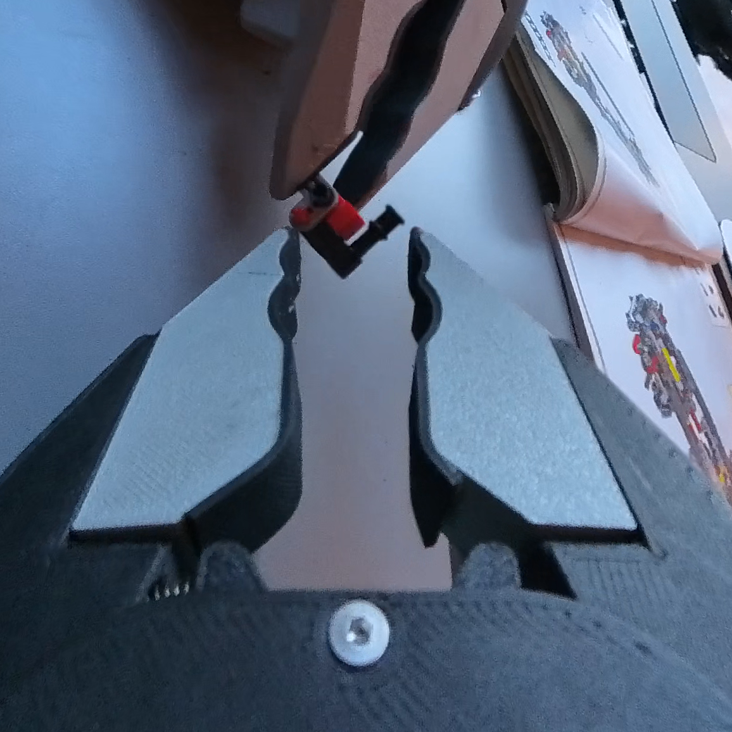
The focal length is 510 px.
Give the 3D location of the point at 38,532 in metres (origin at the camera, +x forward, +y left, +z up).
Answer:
(0.066, 0.040, -0.019)

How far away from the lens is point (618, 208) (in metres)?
0.284

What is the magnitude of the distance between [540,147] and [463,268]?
23.8 centimetres

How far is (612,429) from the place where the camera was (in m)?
0.080

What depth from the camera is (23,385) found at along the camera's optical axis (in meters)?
0.128

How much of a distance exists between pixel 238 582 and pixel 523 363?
0.184ft

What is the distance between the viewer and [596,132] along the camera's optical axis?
0.258 metres

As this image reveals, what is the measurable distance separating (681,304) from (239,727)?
1.236 ft

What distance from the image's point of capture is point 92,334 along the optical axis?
13.9cm

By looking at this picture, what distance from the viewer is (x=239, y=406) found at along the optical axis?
0.081m

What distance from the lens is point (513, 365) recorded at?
90 millimetres

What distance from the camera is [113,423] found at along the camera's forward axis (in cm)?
7.8

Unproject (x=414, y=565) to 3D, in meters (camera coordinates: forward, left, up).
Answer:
(0.185, -0.016, -0.063)

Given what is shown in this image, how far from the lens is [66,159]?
0.468 ft

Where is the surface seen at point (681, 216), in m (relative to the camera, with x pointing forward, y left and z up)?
(0.348, -0.221, 0.108)

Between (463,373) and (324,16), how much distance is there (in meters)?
0.095
